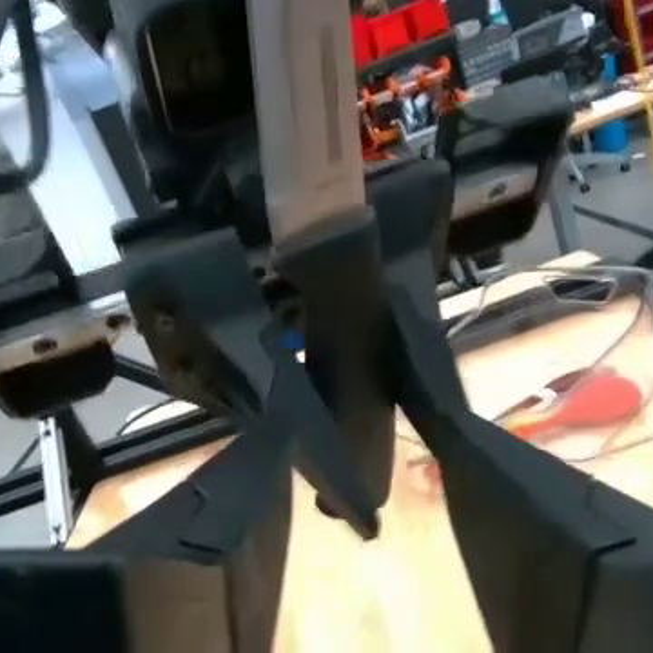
How far forward of the tool tip is the blade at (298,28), along the tool axis?
10mm
Within 50mm, is the end effector aimed at the blade?
a. Yes b. No
b
